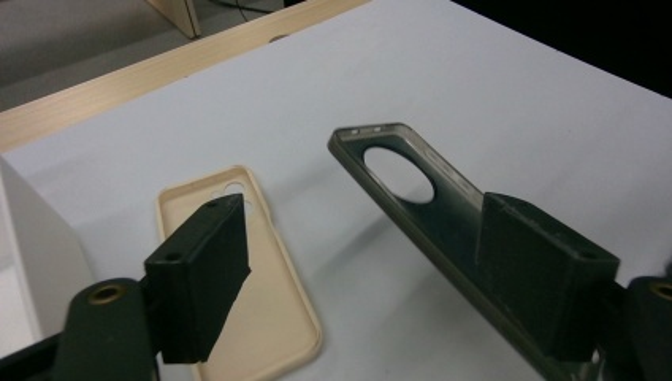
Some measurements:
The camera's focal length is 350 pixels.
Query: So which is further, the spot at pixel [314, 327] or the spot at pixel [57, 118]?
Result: spot at pixel [57, 118]
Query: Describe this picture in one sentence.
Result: A robot gripper's two black fingers are over a pale tabletop with two phone cases, one of them between the fingers and tilted up, and a white box-like object at the left edge.
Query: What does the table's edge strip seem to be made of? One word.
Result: Wood
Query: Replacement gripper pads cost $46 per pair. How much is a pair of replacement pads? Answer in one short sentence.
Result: A pair of replacement pads costs $46.
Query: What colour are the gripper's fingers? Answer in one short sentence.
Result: The gripper's fingers are black.
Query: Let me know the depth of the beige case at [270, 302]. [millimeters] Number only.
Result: 241
